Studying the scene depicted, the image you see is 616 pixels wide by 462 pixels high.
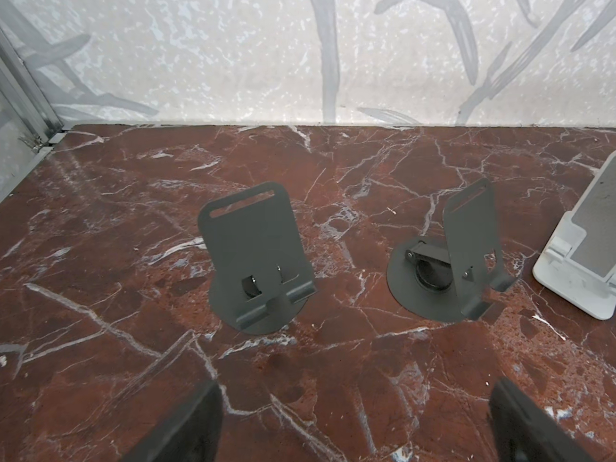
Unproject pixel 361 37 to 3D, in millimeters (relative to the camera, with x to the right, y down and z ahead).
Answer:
(70, -232, 391)

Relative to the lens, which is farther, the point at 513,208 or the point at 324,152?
the point at 324,152

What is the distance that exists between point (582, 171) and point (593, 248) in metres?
0.180

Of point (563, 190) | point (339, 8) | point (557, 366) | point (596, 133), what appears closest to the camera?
point (557, 366)

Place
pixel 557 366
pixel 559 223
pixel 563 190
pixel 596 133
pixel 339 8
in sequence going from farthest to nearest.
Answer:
pixel 596 133, pixel 339 8, pixel 563 190, pixel 559 223, pixel 557 366

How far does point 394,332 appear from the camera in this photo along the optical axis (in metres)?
0.245

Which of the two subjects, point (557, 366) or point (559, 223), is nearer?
point (557, 366)

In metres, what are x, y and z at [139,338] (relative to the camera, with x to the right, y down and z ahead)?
(-0.122, 0.074, 0.262)

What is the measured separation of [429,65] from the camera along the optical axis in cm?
40.6

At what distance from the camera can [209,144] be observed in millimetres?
417

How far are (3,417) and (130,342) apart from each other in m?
0.073

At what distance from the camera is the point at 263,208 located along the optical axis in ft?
0.704

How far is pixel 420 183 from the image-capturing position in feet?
1.153

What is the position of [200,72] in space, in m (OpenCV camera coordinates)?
(-0.138, -0.197, 0.438)

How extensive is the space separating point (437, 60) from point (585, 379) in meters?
0.374

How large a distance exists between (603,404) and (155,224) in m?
0.397

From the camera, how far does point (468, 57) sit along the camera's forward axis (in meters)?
0.394

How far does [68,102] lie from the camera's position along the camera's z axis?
1.565 feet

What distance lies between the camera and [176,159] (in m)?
0.400

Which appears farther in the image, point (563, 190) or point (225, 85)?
point (225, 85)

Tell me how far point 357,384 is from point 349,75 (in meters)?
0.362

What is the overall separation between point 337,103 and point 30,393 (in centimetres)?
41.0

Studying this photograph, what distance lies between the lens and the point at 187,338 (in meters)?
0.259
